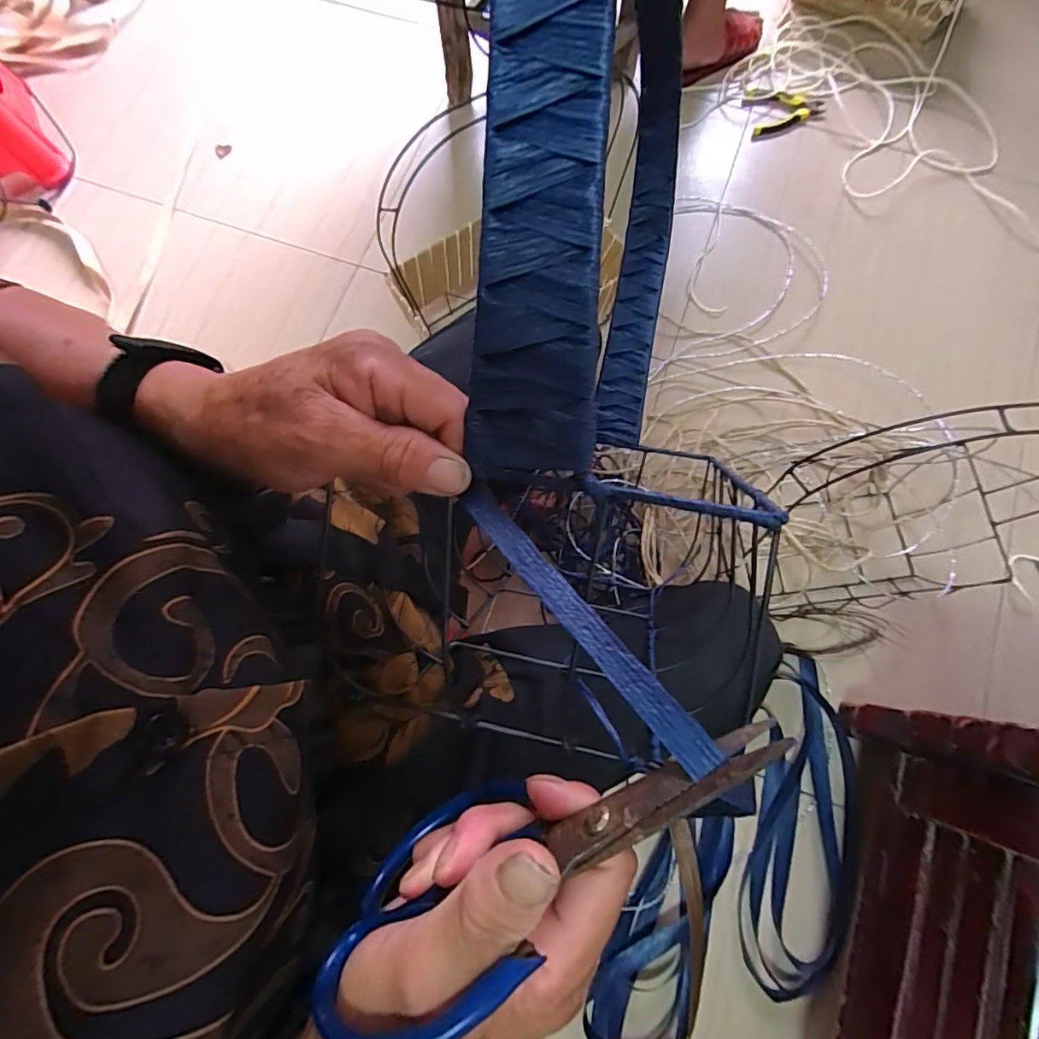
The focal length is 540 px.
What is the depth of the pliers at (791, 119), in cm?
108.8
